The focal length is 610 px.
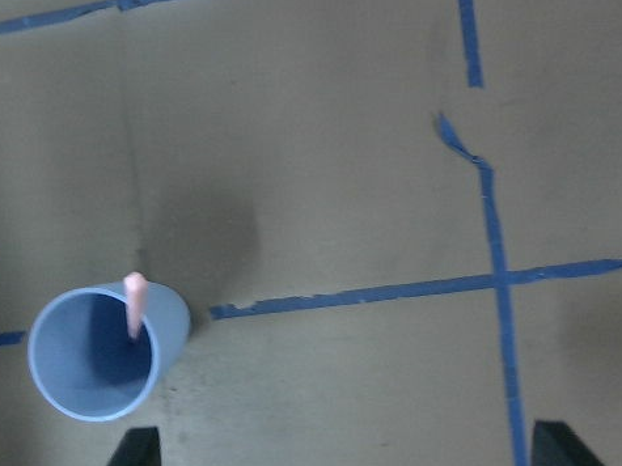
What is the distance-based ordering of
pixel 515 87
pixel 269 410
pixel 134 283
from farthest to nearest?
pixel 269 410
pixel 515 87
pixel 134 283

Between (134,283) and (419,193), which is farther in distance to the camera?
(419,193)

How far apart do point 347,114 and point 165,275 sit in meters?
0.180

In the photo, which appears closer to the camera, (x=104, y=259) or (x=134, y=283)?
(x=134, y=283)

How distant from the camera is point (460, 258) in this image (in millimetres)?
429

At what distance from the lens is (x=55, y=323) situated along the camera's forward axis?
1.223 ft

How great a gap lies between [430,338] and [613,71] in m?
0.221

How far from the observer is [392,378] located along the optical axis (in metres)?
0.440

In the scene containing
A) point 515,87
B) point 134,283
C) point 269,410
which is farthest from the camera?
point 269,410

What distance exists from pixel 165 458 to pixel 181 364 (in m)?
0.074

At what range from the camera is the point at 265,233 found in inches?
17.46

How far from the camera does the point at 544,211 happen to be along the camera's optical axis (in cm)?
42.0

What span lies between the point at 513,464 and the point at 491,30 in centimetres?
30.4

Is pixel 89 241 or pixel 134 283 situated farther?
pixel 89 241

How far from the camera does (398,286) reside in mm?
435

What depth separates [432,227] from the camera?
429mm

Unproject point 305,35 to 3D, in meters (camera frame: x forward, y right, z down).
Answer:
(0.430, -0.004, -0.141)

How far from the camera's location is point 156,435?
143mm

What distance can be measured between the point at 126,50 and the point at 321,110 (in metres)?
0.154

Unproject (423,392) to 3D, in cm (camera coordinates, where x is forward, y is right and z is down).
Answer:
(43.8, 8.1, 11.4)

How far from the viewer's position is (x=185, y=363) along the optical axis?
45.8 cm

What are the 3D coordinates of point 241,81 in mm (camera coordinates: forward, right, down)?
(437, -51, -110)

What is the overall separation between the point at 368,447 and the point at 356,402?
3.4cm
